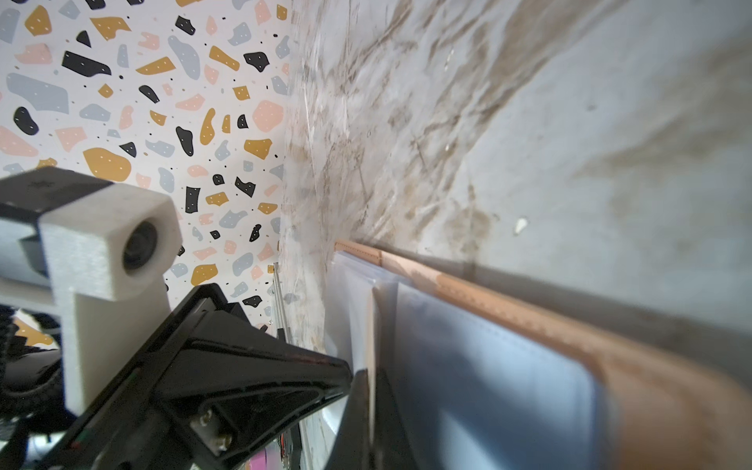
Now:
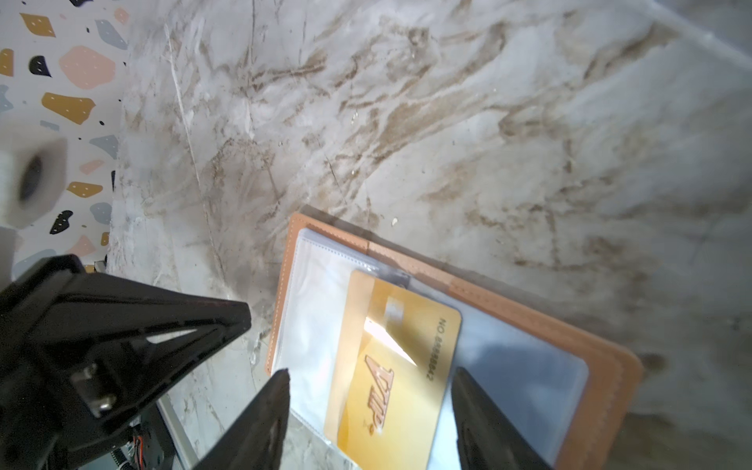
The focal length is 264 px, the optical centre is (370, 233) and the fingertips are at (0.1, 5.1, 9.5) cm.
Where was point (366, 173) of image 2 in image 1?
[468, 143]
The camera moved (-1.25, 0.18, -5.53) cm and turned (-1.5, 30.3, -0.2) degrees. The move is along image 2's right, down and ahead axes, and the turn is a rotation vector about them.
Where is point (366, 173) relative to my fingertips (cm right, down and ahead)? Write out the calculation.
In image 1: (468, 143)
Lens distortion: small
With the camera's turn undone = (468, 143) rotated by (1.5, -30.3, 0.2) degrees = (324, 140)
Shift in x = 324 − 366 = -42 px
Pixels from centre = 324 − 370 = -46 px
Depth = (focal length × move right − pixels from centre × move ahead) ÷ shift = (264 × (-1.25) − (-46) × (-5.53)) ÷ (-42) = (-330 − 254.38) ÷ (-42) = -584.38 ÷ (-42) = 13.9 cm
Right of the camera ≈ -0.2 cm
Down from the camera ≈ -3.0 cm
Offset = (right, down, depth) − fingertips = (-0.2, -3.0, 13.9) − (0.1, 5.1, 9.5) = (-0.3, -8.1, 4.4) cm
Between the fingers? no
